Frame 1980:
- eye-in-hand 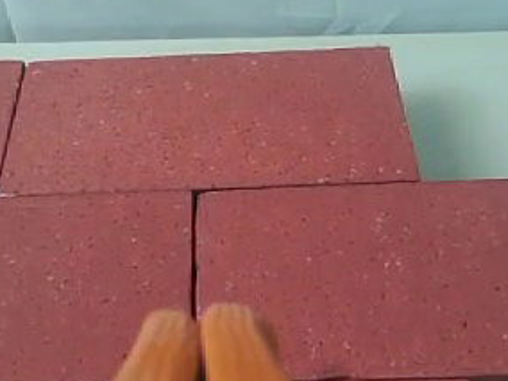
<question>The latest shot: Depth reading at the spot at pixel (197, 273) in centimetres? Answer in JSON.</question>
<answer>{"estimate_cm": 45.3}</answer>
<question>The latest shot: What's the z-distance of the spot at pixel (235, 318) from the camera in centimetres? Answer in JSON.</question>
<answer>{"estimate_cm": 11.2}</answer>
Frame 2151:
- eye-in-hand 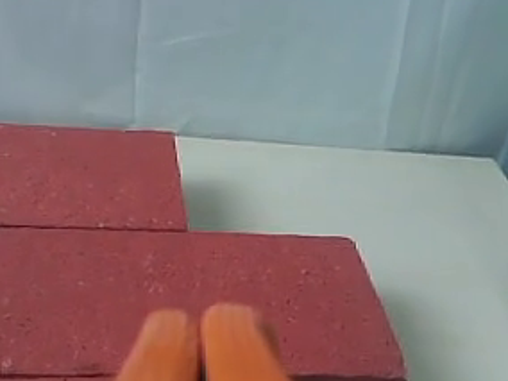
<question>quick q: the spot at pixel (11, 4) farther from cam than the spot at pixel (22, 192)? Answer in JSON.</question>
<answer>{"estimate": true}</answer>
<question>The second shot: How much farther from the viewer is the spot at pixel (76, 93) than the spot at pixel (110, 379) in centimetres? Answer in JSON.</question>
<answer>{"estimate_cm": 26.7}</answer>
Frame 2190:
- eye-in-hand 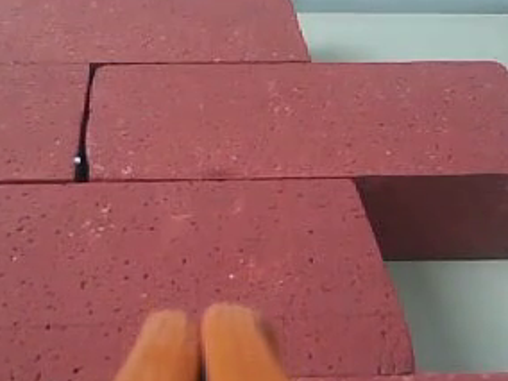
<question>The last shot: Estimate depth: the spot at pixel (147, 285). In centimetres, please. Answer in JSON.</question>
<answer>{"estimate_cm": 33.8}</answer>
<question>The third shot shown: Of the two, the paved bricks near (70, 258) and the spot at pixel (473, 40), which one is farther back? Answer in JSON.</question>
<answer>{"estimate": "spot at pixel (473, 40)"}</answer>
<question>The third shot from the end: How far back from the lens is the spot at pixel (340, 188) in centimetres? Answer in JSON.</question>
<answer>{"estimate_cm": 48.9}</answer>
